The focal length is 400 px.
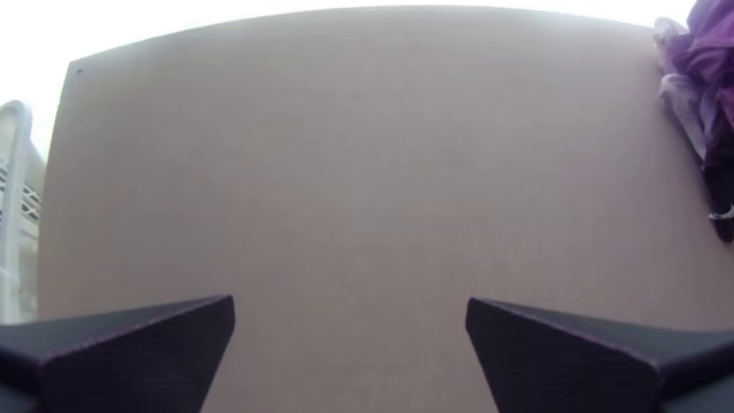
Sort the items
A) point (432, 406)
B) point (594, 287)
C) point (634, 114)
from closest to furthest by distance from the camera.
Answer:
point (432, 406), point (594, 287), point (634, 114)

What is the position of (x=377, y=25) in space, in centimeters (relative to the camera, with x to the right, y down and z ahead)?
(1.5, -22.7, 46.2)

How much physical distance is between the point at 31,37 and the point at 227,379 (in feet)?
2.164

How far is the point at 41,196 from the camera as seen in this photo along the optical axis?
1.029ft

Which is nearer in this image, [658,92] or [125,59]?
[125,59]

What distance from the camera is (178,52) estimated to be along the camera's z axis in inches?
16.11

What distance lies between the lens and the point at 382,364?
0.985 ft

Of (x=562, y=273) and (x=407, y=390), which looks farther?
(x=562, y=273)

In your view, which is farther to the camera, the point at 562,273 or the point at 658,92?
the point at 658,92

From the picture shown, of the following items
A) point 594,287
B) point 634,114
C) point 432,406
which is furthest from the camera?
point 634,114

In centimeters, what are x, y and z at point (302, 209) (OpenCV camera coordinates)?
(-5.7, 0.3, 34.7)

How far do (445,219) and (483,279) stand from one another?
65 mm

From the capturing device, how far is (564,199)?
1.281ft

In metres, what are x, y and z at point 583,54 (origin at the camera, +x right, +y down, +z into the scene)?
(0.332, -0.231, 0.508)

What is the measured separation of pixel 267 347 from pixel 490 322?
242 millimetres

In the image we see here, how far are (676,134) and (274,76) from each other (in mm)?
594

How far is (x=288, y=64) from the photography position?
417mm

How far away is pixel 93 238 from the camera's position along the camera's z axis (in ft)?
1.006

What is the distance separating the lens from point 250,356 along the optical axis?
288 mm

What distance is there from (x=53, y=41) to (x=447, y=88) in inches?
25.75

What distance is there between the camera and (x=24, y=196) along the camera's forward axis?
1.027ft

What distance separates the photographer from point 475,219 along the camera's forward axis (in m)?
0.365

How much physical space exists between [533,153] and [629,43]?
404 millimetres
